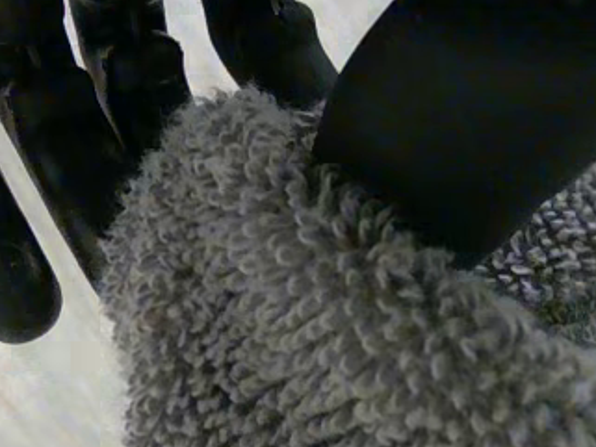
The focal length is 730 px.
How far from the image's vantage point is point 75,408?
24.05 inches

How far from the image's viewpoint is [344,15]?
2.704 ft

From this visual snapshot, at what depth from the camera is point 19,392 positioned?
1.912 ft

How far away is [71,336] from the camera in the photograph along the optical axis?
2.015 ft

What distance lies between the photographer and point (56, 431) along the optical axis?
1.965 feet
